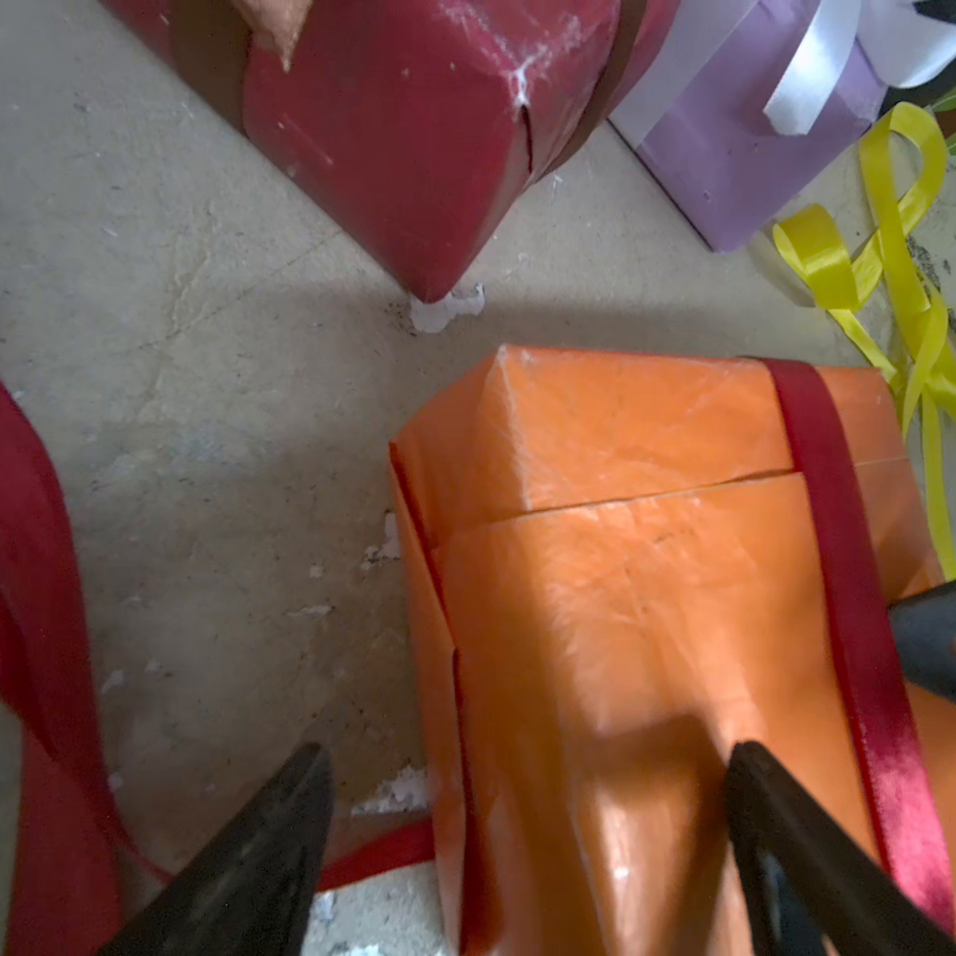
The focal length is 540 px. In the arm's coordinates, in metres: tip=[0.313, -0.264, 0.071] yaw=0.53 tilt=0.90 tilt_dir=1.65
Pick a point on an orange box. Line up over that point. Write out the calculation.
Orange box: pixel (616, 595)
Going straight down, the gripper lands at: (536, 776)
Offset right in the picture: about 0.006 m
Offset up in the picture: about 0.028 m
Picture right, in the arm's axes = (cos(yaw), sin(yaw)) = (cos(0.53), sin(0.53)) = (0.863, 0.506)
Picture up, in the arm's axes = (-sin(yaw), cos(yaw)) = (-0.506, 0.863)
Move = offset right * picture right + offset up * picture up = 0.006 * (0.863, 0.506) + 0.028 * (-0.506, 0.863) = (-0.009, 0.027) m
New position = tip + move = (0.313, -0.264) + (-0.009, 0.027) = (0.304, -0.237) m
Distance to move = sqrt((-0.009)^2 + 0.027^2) = 0.028 m
Lined up already (within 0.02 m)? 0.028 >= 0.02, so no
